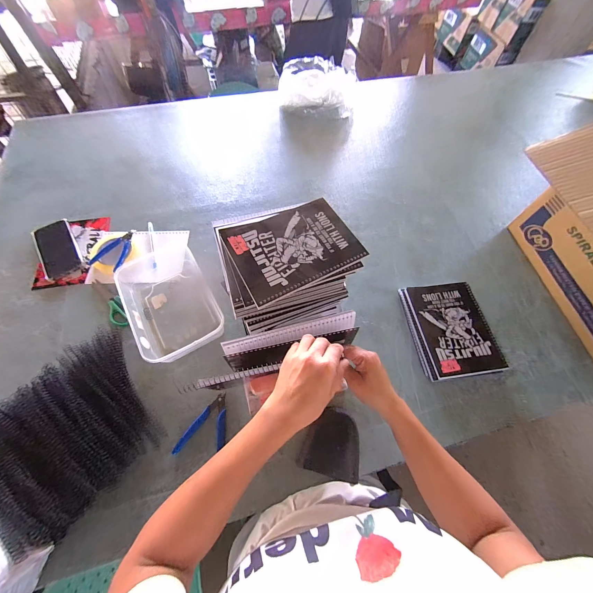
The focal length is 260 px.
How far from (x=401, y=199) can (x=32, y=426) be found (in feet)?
3.010

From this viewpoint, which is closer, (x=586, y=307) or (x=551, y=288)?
(x=586, y=307)

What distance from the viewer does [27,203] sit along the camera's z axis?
705mm

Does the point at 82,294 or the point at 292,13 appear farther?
the point at 292,13

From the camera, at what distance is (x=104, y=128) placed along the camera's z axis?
90.8 centimetres

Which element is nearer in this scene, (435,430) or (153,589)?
(153,589)

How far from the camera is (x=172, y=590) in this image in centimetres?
23.6

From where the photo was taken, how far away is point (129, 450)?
452 mm

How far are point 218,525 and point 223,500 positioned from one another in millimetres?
29

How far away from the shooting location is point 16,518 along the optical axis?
0.362m

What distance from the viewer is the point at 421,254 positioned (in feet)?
2.168

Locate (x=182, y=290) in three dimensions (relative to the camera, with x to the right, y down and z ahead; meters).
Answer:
(-0.260, -0.013, 0.605)

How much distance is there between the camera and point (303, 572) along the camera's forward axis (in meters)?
0.235

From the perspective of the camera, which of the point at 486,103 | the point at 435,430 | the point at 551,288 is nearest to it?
the point at 435,430

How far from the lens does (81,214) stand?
71.0cm

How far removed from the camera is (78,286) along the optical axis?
61.3 centimetres

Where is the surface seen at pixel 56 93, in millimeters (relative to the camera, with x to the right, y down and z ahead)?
(-1661, -1405, 1834)

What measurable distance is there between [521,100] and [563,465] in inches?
65.63

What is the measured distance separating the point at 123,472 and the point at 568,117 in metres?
1.701

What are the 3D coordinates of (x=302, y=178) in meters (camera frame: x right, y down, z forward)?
(0.019, -0.350, 0.784)

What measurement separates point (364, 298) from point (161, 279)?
47.4 cm

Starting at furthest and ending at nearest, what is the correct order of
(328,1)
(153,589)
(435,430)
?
(328,1) → (435,430) → (153,589)

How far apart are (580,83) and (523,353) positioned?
1301 millimetres
